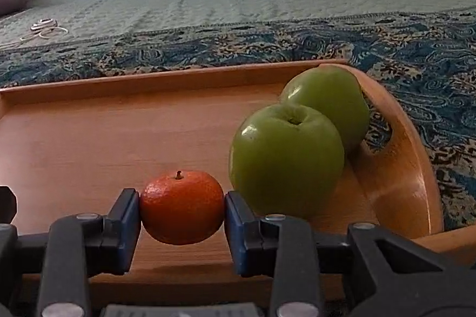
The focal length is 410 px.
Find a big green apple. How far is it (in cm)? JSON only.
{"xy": [287, 155], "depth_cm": 17.5}
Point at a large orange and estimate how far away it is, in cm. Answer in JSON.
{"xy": [182, 206], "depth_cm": 13.1}
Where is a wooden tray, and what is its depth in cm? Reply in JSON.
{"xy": [74, 142], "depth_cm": 30.6}
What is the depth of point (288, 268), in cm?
7.3
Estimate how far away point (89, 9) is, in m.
1.051
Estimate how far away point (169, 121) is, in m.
0.323
